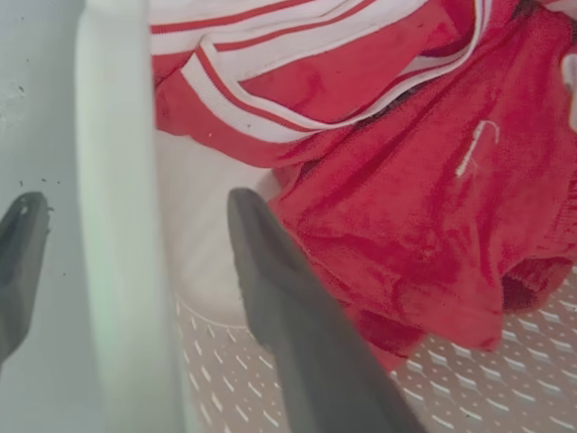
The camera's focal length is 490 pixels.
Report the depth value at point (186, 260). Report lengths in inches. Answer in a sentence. It's roughly 9.7 inches from the lens.
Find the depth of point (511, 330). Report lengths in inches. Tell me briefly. Maybe 11.5 inches.
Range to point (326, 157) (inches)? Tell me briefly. Around 9.7 inches.
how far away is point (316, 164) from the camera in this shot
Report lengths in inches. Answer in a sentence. The camera is 9.8 inches from point (316, 164).
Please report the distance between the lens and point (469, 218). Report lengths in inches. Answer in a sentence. The camera is 9.5 inches from point (469, 218).
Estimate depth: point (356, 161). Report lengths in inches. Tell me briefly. 9.7 inches.
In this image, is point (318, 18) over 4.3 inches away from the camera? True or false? True
